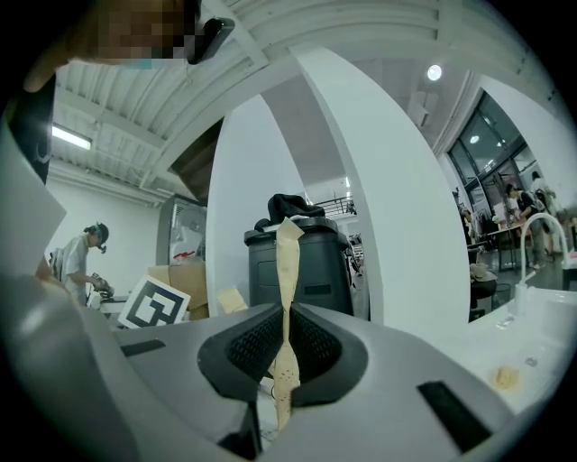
checking depth order, the surface at x=315, y=133 or the surface at x=262, y=130 nearer the camera? Answer in a sentence. -> Of the surface at x=315, y=133 and the surface at x=262, y=130, the lower depth value goes to the surface at x=262, y=130.
Tell me: the surface at x=326, y=251 or the surface at x=294, y=183, which is nearer the camera? Answer in a sentence. -> When the surface at x=326, y=251 and the surface at x=294, y=183 are compared by distance to the camera, the closer is the surface at x=326, y=251.
What's the depth of the surface at x=311, y=275 in this frame? Answer in a sentence. -> The range from the camera to the surface at x=311, y=275 is 59 centimetres.
Pick the nearer of the surface at x=319, y=244 and the surface at x=277, y=129. Answer in a sentence. -> Weighing the surface at x=319, y=244 against the surface at x=277, y=129 for camera distance, the nearer is the surface at x=319, y=244.
What's the straight distance from the surface at x=294, y=183 over to the surface at x=315, y=133? Answer in a sentence. -> The straight-line distance between the surface at x=294, y=183 and the surface at x=315, y=133 is 322 centimetres.
